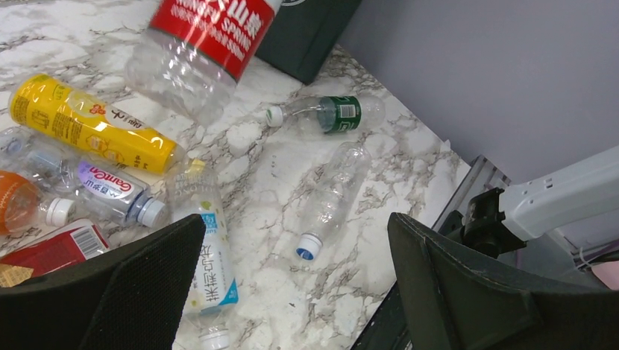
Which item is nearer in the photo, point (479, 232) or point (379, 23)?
point (479, 232)

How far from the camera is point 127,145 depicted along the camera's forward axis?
0.391 metres

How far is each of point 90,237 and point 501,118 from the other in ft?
2.436

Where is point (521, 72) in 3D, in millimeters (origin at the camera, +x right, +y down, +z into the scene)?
(407, -197, 615)

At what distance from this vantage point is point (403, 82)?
2.520ft

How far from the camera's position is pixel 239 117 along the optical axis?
547mm

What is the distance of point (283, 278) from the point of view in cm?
42.9

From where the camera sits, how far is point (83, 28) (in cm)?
52.1

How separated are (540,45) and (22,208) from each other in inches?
31.20

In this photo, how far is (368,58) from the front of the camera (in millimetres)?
795

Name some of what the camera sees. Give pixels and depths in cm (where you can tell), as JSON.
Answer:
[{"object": "purple-labelled bottle", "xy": [104, 187], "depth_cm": 35.0}, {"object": "yellow bottle", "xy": [89, 123], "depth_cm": 37.6}, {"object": "blue-white cap", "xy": [309, 246], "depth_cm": 41.7}, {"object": "white-and-blue labelled bottle", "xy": [203, 254]}]

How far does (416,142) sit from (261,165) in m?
0.360

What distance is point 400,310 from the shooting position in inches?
18.41

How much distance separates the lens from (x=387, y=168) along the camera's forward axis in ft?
2.023

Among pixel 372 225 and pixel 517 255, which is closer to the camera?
pixel 372 225

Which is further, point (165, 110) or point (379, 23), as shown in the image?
point (379, 23)

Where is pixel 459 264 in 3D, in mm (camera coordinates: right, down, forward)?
(40, 24, 86)

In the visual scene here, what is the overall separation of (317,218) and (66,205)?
291 millimetres
